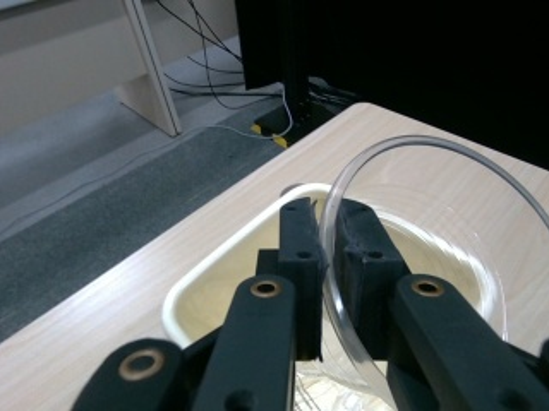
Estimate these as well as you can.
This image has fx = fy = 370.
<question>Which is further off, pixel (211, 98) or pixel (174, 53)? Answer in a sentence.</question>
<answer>Between pixel (174, 53) and pixel (211, 98), the one that lies farther from the camera is pixel (211, 98).</answer>
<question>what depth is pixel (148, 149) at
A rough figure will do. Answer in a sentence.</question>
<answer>The depth of pixel (148, 149) is 1.8 m.</answer>
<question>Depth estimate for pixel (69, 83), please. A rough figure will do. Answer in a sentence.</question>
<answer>The depth of pixel (69, 83) is 1.4 m.</answer>
